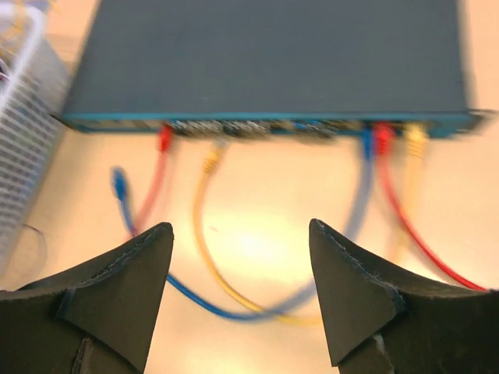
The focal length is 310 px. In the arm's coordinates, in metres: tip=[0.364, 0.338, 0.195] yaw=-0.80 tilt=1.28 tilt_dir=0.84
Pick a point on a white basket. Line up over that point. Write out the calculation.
White basket: pixel (32, 95)
Where the gripper would land: (285, 272)
Error right in the image ≈ -0.260 m
Error up in the image ≈ 0.190 m
Image right, in the arm's axes = (cos(yaw), sin(yaw)) = (cos(-0.80), sin(-0.80)) = (0.697, -0.717)
Image up, in the arm's axes = (-sin(yaw), cos(yaw)) = (0.717, 0.697)
Move = error right × image right + error up × image up = -0.260 × (0.697, -0.717) + 0.190 × (0.717, 0.697) = (-0.045, 0.319) m
New position = tip + move = (0.364, 0.338) + (-0.045, 0.319) = (0.319, 0.657) m
Length of the move = √((-0.045)² + 0.319²) = 0.322 m
Lined up to begin with (within 0.02 m)? 0.322 ≥ 0.02, so no
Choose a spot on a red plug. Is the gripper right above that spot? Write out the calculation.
Red plug: pixel (383, 132)
Where the gripper would land: (285, 272)
Error right in the image ≈ 0.103 m
Error up in the image ≈ 0.117 m
Image right, in the arm's axes = (cos(yaw), sin(yaw)) = (cos(-0.80), sin(-0.80)) = (0.697, -0.717)
Image up, in the arm's axes = (-sin(yaw), cos(yaw)) = (0.717, 0.697)
Move = error right × image right + error up × image up = 0.103 × (0.697, -0.717) + 0.117 × (0.717, 0.697) = (0.156, 0.008) m
New position = tip + move = (0.364, 0.338) + (0.156, 0.008) = (0.520, 0.346) m
Length of the move = √(0.156² + 0.008²) = 0.156 m
Lined up (within 0.02 m)? 0.156 ≥ 0.02, so no
